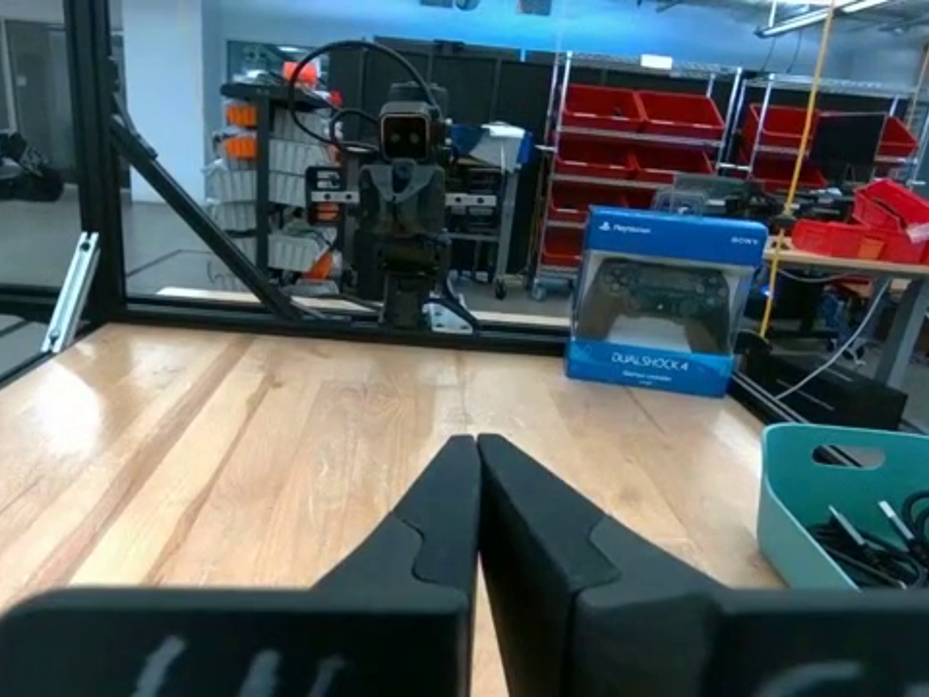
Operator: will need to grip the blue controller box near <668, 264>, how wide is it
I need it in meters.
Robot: The true width of the blue controller box near <668, 264> is 0.165 meters.
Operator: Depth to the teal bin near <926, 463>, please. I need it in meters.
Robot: The estimated depth of the teal bin near <926, 463> from the camera is 0.403 meters.
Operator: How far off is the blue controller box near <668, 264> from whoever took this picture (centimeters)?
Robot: The range from the camera to the blue controller box near <668, 264> is 63.2 centimeters.
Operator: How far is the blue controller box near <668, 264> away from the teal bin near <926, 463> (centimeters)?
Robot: The segment joining the blue controller box near <668, 264> and the teal bin near <926, 463> has a length of 28.9 centimeters.
